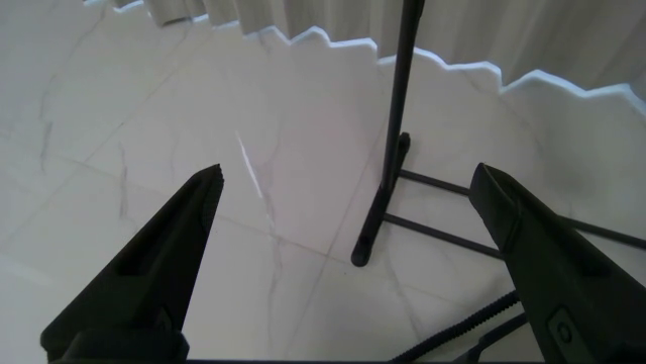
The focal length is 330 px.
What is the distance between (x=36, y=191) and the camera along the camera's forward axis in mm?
925

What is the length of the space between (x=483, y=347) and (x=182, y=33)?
1421 mm

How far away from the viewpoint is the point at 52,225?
862mm

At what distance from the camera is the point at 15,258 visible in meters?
0.819

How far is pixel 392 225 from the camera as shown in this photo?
2.633 ft

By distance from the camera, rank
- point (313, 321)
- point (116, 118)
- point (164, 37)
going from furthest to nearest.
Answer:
point (164, 37) > point (116, 118) > point (313, 321)

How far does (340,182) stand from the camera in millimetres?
881

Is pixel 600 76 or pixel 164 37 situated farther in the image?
pixel 164 37

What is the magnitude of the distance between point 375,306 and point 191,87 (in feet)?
3.008

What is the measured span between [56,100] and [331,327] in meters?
1.195

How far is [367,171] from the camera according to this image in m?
0.893

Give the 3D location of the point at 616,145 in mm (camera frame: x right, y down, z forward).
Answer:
(797, -102, 880)

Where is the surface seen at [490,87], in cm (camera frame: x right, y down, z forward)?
(53.1, -30.1, 103.1)

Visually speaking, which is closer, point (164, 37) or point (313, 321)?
point (313, 321)

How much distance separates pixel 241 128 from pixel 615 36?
3.426 feet

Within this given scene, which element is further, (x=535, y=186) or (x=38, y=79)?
(x=38, y=79)

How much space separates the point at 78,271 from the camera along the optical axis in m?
0.793

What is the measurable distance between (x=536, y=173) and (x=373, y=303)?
1.806 ft

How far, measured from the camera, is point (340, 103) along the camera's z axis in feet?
3.396

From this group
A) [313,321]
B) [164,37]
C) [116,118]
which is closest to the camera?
[313,321]

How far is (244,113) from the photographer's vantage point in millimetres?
1041

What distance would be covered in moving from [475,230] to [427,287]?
0.622 ft

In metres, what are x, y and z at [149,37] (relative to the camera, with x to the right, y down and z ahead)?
(-0.681, -0.576, 1.294)
